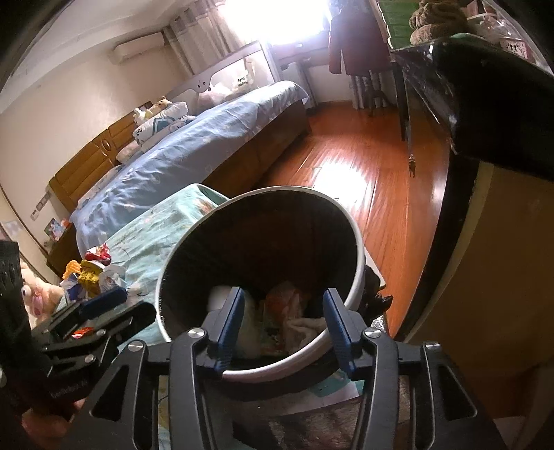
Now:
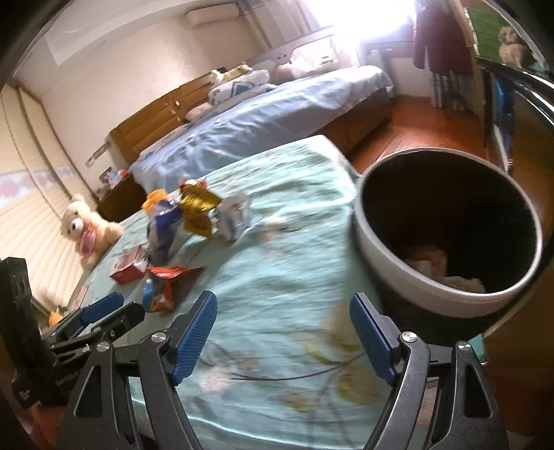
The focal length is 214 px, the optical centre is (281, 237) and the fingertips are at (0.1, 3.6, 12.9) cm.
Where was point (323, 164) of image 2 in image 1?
[178, 223]
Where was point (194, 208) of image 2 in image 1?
[87, 281]
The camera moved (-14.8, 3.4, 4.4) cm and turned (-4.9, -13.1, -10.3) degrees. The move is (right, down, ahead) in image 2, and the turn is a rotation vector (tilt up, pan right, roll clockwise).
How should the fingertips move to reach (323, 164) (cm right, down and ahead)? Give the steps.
Match in image 1: (178, 223)
Lens distortion: too large to triangulate
Depth by eye ≈ 30.8 cm
Right of the camera ≈ 6.4 cm
Down from the camera ≈ -11.1 cm
From the fingertips = (right, down, depth) - fingertips = (6.4, -11.1, 30.8) - (0.1, 3.6, 12.9) = (6.3, -14.7, 17.9) cm
Is that point where the fingertips would close? no
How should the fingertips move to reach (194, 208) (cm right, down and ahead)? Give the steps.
Match in image 1: (87, 281)
Lens distortion: too large to triangulate
Depth by eye ≈ 25.8 cm
Right of the camera ≈ -11.2 cm
Down from the camera ≈ -3.8 cm
From the fingertips = (right, down, depth) - fingertips = (-11.2, -3.8, 25.8) - (0.1, 3.6, 12.9) = (-11.3, -7.4, 12.9) cm
Is that point where the fingertips would close? no
